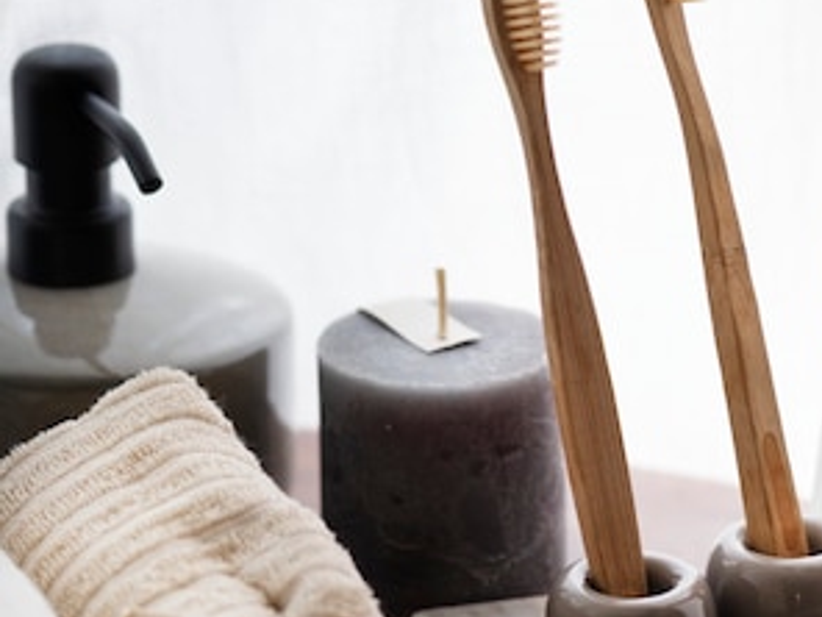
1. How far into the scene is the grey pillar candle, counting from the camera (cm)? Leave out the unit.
89.9
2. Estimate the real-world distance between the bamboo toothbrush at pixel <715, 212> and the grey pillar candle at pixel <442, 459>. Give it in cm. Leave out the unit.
9.7
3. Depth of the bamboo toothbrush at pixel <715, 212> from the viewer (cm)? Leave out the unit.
86.8
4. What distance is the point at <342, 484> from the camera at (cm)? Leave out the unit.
91.4
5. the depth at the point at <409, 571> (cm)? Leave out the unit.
90.8
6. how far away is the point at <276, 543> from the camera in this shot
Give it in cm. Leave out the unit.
80.9
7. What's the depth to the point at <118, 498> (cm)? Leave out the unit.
82.6
